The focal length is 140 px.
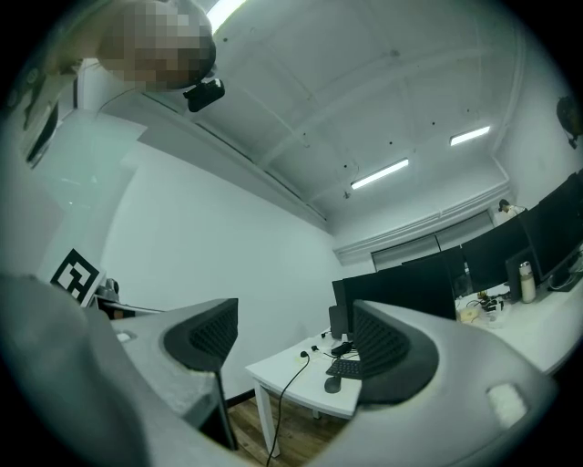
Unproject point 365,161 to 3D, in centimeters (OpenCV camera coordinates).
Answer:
(167.1, -162.3, 264.4)

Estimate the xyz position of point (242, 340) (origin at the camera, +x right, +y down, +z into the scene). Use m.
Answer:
(-0.466, 1.031, 1.112)

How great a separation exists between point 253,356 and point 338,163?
3.528 metres

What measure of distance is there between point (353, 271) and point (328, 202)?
212.2 centimetres

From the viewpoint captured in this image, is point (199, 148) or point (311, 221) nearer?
point (199, 148)

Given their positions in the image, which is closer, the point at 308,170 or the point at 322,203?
the point at 308,170

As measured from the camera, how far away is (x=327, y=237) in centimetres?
363.2

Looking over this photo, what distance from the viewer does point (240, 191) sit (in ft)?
5.821

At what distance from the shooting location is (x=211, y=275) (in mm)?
1143

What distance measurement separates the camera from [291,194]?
10.231 feet

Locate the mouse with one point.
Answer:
(332, 386)

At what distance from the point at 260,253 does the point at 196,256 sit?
2.542 feet

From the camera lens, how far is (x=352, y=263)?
377.6 cm

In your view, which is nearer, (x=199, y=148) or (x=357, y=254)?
(x=199, y=148)

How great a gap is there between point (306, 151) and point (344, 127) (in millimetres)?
850

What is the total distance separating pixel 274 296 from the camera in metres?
1.621

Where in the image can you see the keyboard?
(344, 368)

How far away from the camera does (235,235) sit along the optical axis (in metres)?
1.496

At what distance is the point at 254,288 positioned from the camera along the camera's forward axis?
1.449 meters
